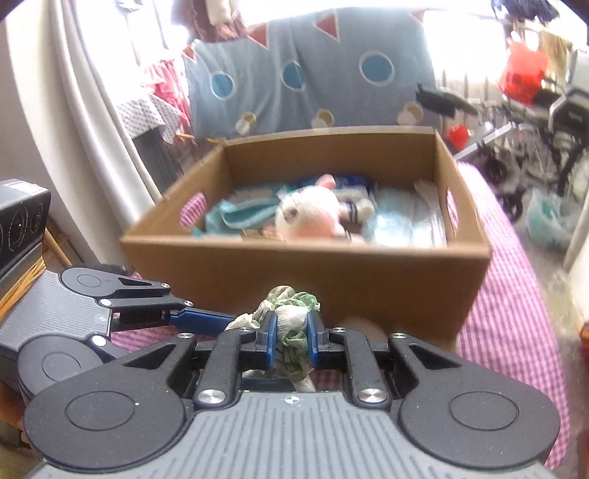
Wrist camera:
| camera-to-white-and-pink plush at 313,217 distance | 308 millimeters |
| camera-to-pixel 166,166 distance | 1523 millimeters |
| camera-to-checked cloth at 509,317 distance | 225 millimeters |
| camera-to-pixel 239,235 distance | 388 millimeters |
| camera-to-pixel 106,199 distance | 1044 millimeters |
